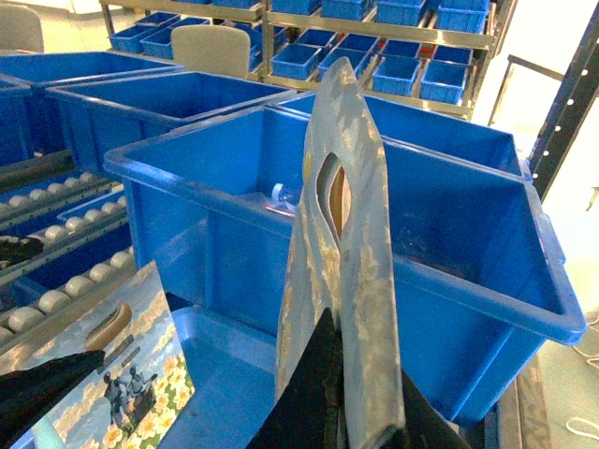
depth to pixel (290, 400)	7 cm.
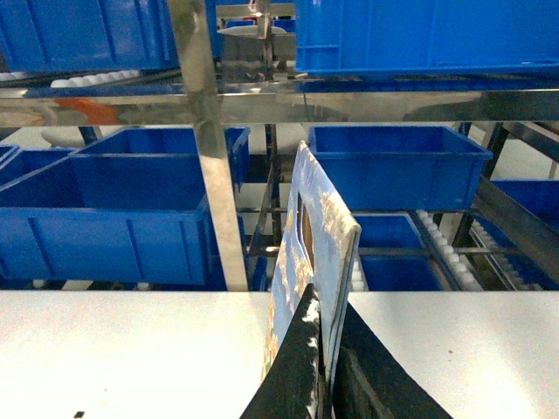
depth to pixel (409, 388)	6 cm.
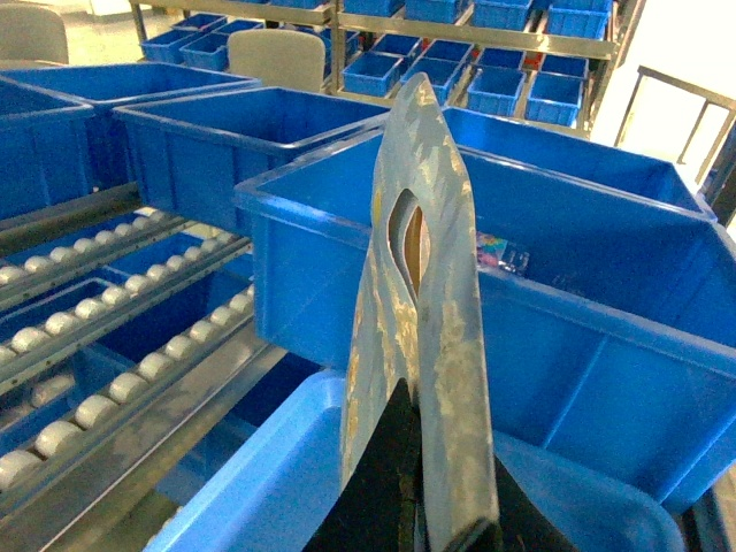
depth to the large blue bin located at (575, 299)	34 cm.
